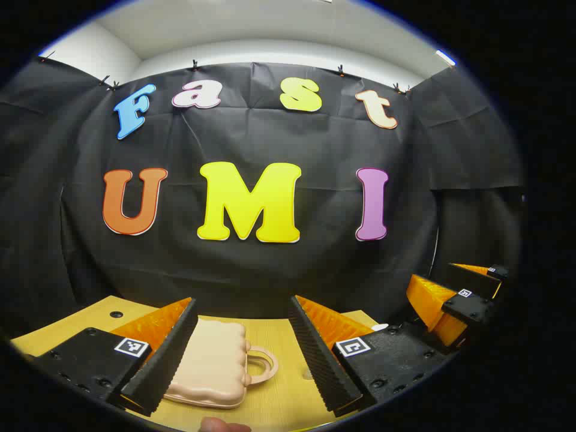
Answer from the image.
Query: What's the distance from my viewpoint to the spot at pixel [381, 185]? Use millimeters.
Result: 661 mm
Query: How far is the spot at pixel [383, 212] located from the spot at pixel [225, 99]? Use millimeters.
Result: 754 mm
Query: Find the depth of the spot at pixel [225, 99]. Use millimeters.
Result: 555 mm
Query: What's the distance from my viewpoint to the spot at pixel [383, 212]? Use millimeters.
Result: 662 mm
Query: Depth order question: does the spot at pixel [149, 142] come after the spot at pixel [393, 225] going away from the camera?
Result: no
Query: Estimate depth: the spot at pixel [190, 277]. Use millimeters.
Result: 523 mm
Query: What's the range from the camera to the spot at pixel [128, 284]? Use millimeters.
Result: 465 mm
